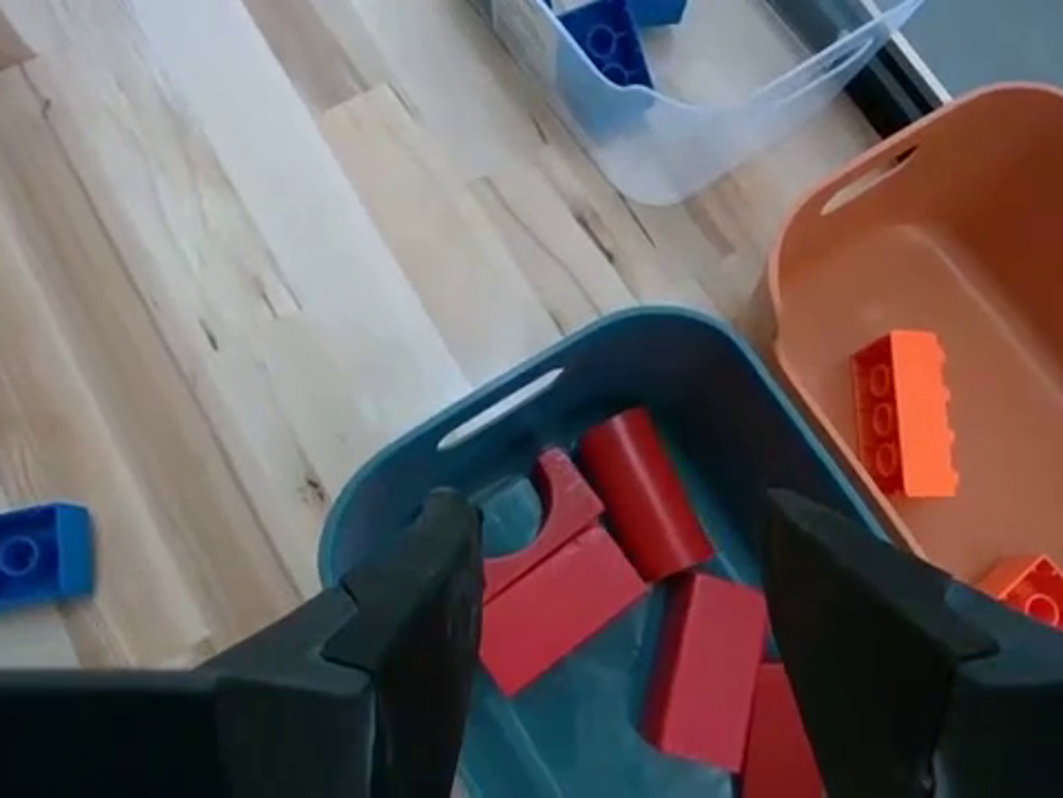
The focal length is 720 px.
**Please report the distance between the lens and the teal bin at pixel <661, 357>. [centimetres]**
24.6

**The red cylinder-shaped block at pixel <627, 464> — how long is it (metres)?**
0.057

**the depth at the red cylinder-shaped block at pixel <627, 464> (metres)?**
0.257

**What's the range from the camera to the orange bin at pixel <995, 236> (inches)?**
12.0

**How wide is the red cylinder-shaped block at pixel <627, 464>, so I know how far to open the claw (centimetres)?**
2.8

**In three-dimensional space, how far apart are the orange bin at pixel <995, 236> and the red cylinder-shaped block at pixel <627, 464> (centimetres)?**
19.3

